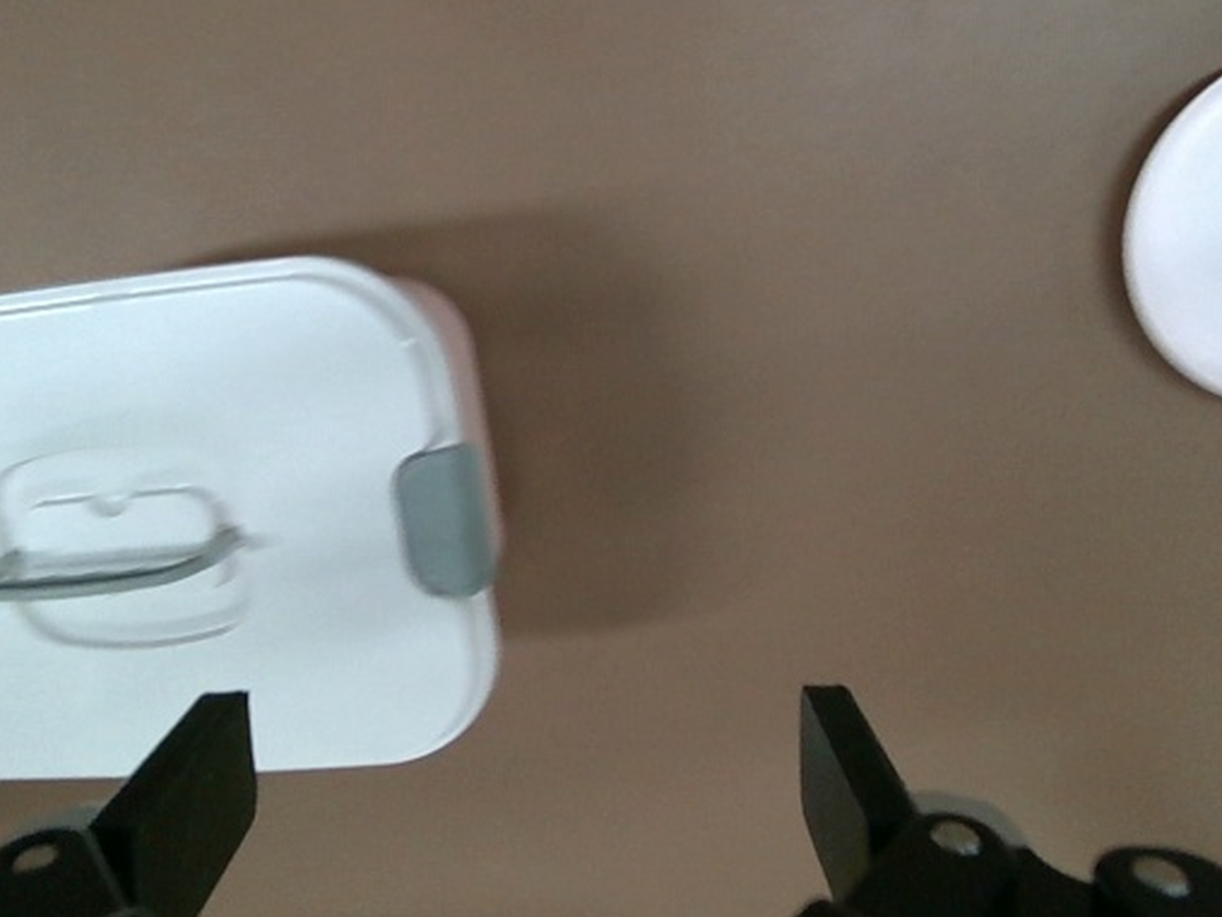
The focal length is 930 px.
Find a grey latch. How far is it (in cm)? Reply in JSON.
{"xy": [441, 484], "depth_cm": 39.4}
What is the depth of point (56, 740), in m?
0.453
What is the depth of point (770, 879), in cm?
59.1
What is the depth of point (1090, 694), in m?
0.539
